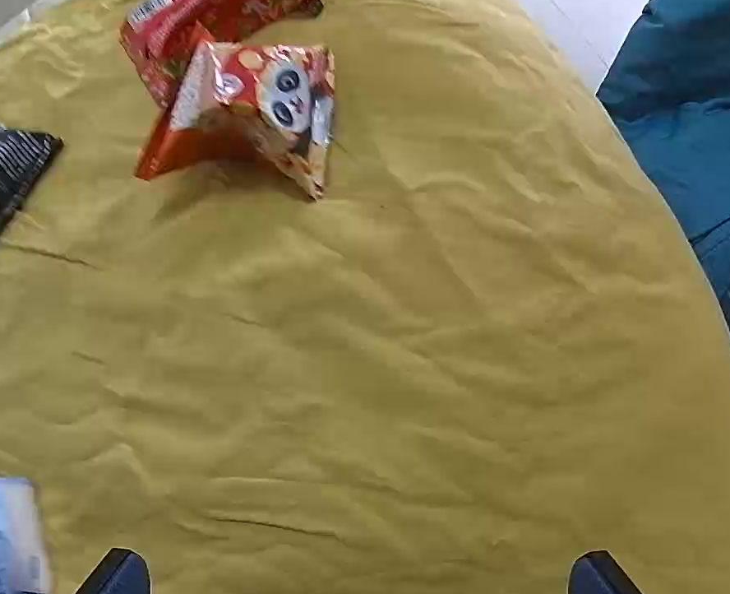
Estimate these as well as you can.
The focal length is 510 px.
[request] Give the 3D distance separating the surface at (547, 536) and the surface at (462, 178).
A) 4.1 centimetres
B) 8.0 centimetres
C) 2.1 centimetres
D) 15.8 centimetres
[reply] D)
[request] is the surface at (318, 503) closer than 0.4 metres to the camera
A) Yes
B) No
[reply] A)
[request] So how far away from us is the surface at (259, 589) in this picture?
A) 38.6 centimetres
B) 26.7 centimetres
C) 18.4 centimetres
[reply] C)
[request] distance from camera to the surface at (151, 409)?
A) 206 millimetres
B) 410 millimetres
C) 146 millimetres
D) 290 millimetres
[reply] A)
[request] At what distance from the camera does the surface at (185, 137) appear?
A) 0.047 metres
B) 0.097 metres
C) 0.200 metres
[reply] C)
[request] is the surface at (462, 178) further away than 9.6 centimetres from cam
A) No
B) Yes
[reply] B)
